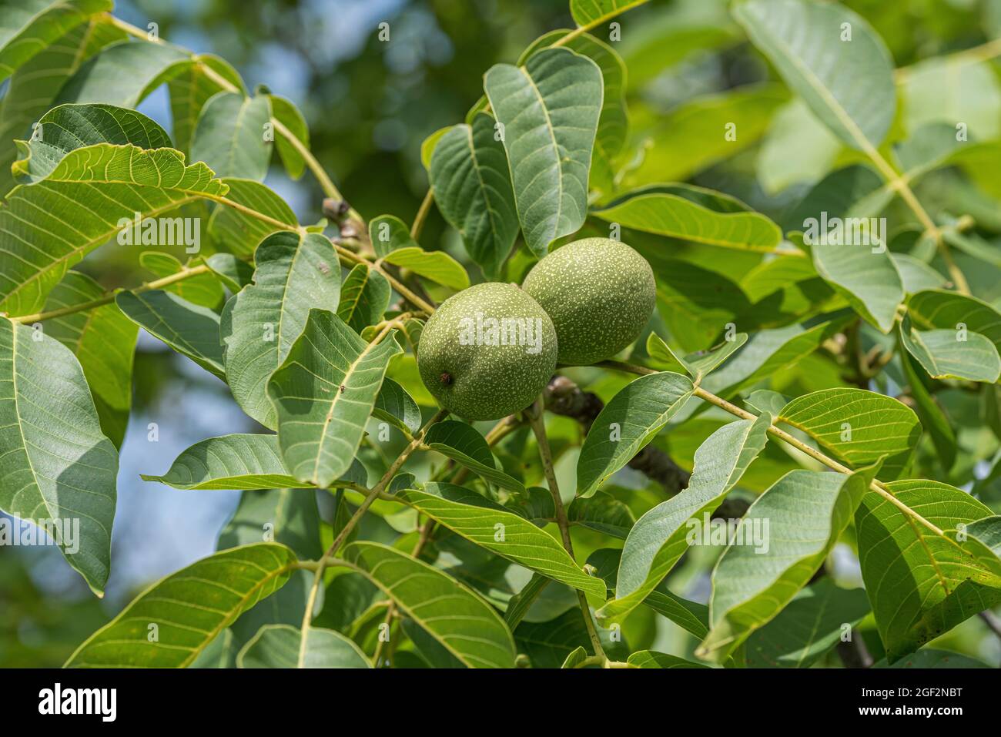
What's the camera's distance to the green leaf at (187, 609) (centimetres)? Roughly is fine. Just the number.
40

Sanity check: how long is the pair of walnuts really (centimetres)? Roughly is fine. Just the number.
8

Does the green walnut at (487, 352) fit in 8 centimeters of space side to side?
Yes.

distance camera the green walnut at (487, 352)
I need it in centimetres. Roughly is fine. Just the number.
44

